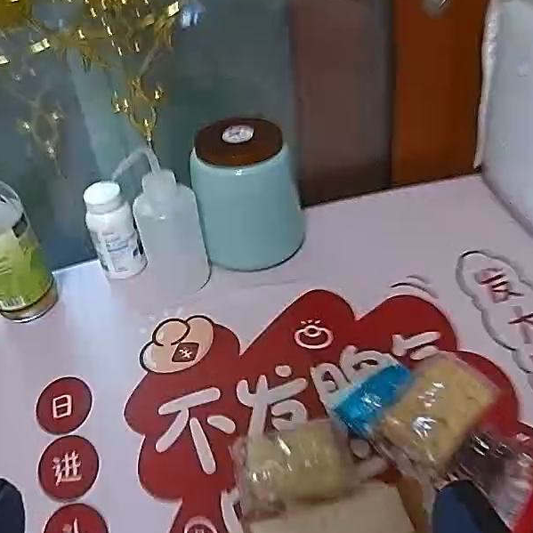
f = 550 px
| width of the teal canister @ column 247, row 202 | 0.096 meters |
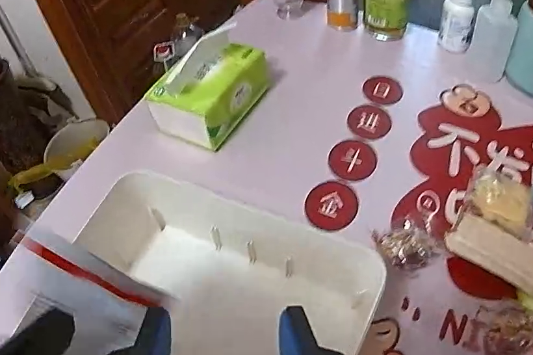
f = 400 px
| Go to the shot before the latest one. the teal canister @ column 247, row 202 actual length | 0.157 meters |
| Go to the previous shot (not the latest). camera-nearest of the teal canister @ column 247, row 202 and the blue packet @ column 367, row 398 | the blue packet |
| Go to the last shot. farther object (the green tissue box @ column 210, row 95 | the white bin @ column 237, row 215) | the green tissue box |
